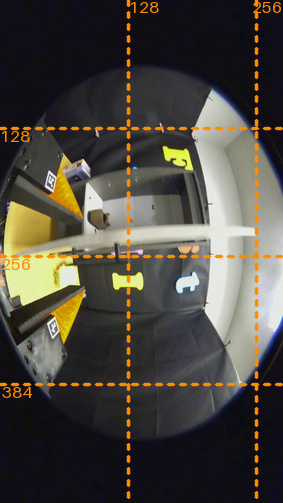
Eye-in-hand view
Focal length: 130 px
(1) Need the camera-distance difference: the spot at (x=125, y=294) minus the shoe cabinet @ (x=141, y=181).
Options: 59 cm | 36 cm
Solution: 59 cm
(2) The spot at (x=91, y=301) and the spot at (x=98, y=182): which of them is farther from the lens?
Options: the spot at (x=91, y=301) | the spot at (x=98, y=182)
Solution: the spot at (x=91, y=301)
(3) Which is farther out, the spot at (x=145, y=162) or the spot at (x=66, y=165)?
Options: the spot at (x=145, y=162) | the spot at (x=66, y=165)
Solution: the spot at (x=145, y=162)
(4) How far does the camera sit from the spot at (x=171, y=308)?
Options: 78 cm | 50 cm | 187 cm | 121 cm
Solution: 121 cm
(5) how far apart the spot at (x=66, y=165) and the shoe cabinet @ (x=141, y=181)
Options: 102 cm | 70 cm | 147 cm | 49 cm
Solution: 70 cm
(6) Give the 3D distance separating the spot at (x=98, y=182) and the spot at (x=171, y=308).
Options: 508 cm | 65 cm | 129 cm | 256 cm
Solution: 129 cm
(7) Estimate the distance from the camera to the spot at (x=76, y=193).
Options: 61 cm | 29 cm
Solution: 61 cm
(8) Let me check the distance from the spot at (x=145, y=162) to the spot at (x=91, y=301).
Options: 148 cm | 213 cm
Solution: 148 cm
